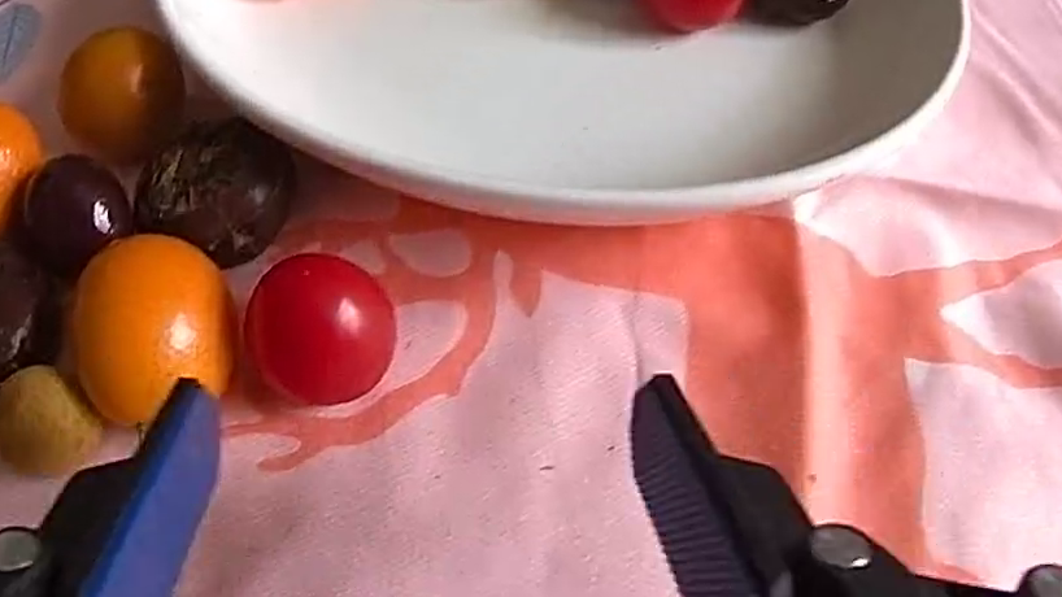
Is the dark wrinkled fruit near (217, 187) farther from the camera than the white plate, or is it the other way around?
white plate
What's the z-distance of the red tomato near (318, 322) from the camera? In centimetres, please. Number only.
14.9
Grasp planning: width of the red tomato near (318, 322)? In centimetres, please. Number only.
3.0
